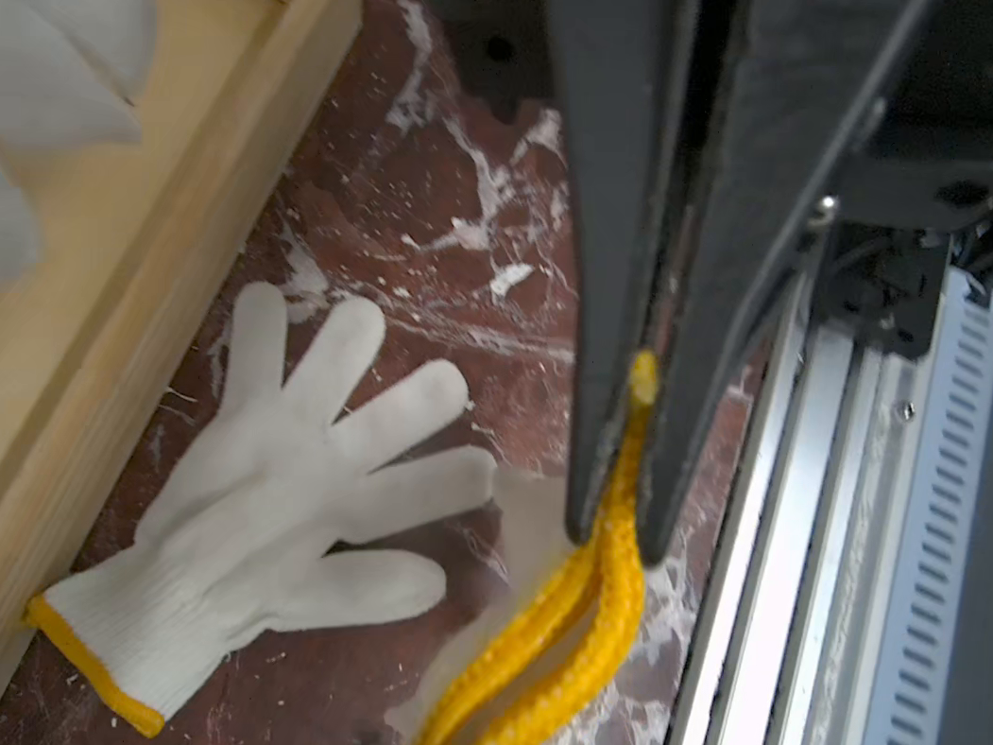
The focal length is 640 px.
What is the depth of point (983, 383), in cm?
37.9
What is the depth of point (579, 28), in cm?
8.3
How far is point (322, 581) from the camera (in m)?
0.287
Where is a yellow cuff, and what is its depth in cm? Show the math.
Pixel: (38, 616)
Opposite edges: (29, 602), (157, 734)
Size in the image = √((157 − 29)² + (734 − 602)²) = 184 px
Real size ≈ 7.3 cm
Distance from the camera = focal length × real size / size in the image = 640 × 7.3 / 184 = 25.4 cm
